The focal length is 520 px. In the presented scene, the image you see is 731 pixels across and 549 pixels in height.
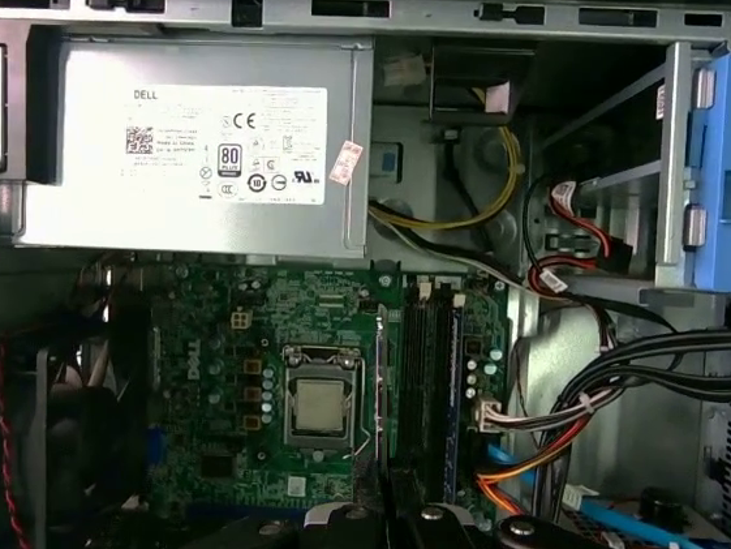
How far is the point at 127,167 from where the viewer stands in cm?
18.9

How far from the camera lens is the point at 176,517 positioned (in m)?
0.330

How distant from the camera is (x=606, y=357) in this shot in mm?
283

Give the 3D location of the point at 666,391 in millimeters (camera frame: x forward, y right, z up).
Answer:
(355, 206, -80)

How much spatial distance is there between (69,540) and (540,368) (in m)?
0.283

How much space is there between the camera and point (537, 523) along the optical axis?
10.1cm

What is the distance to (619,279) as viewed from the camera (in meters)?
0.232

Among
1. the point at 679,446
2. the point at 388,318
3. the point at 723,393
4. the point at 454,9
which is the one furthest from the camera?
the point at 679,446

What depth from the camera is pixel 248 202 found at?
0.622 ft

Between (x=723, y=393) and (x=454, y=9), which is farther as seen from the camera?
(x=723, y=393)

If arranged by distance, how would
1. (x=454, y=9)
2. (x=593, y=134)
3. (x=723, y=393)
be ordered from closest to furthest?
(x=454, y=9)
(x=723, y=393)
(x=593, y=134)

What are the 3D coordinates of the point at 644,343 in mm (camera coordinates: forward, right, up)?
(268, 144, -36)

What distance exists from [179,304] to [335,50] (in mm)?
209

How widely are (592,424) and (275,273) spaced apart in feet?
0.778

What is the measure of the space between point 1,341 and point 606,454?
35.9 cm

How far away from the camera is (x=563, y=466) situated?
28.3cm

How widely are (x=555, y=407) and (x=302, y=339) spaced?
0.515 ft

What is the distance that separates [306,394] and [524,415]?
5.74 inches

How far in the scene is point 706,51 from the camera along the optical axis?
18.5 centimetres

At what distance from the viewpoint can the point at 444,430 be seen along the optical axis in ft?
1.069

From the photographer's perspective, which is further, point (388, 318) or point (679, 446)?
point (679, 446)

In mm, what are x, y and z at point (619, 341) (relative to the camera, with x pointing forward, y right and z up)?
(291, 142, -37)
